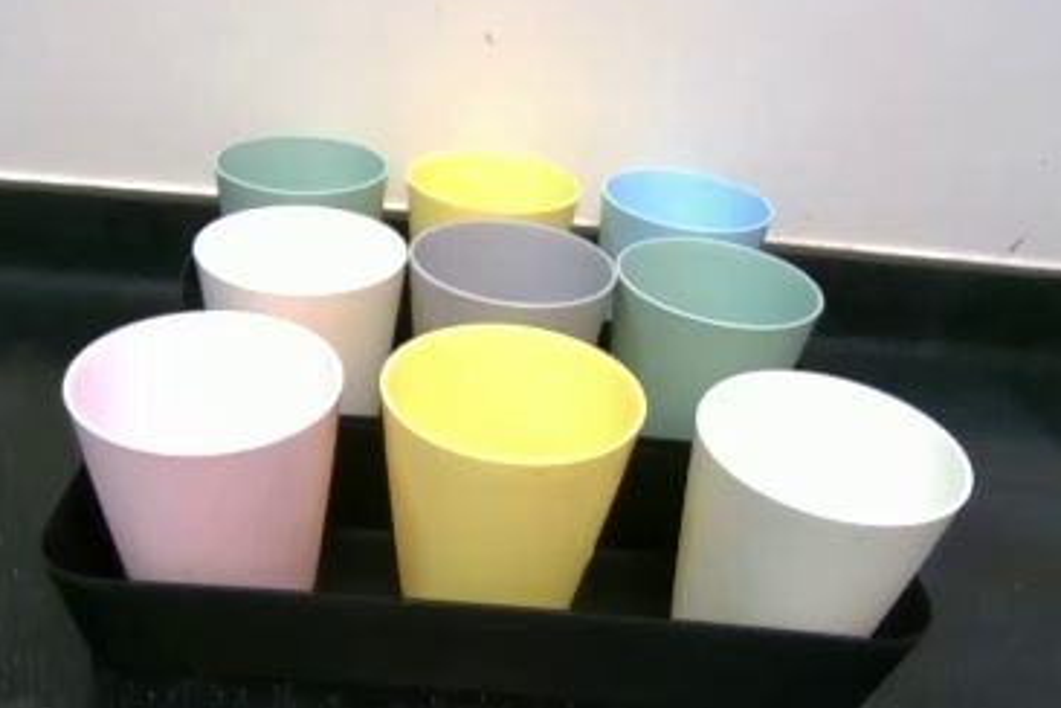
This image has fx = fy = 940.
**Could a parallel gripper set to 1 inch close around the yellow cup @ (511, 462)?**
No

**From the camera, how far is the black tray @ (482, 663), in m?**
0.282 metres

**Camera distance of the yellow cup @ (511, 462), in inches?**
9.6 inches

